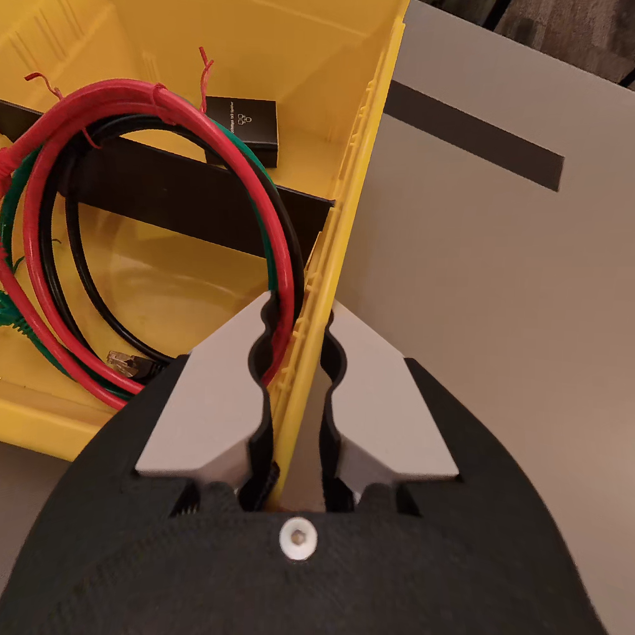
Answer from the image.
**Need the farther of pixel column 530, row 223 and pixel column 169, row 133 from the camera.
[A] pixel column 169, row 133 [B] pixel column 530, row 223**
[B]

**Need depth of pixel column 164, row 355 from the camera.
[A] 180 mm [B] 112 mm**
[A]

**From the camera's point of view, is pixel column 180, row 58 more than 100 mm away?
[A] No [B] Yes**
[B]

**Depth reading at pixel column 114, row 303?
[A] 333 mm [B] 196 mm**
[B]

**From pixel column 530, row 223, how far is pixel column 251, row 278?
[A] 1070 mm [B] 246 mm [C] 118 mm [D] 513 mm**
[B]

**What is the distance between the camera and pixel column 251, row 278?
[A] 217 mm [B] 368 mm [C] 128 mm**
[A]

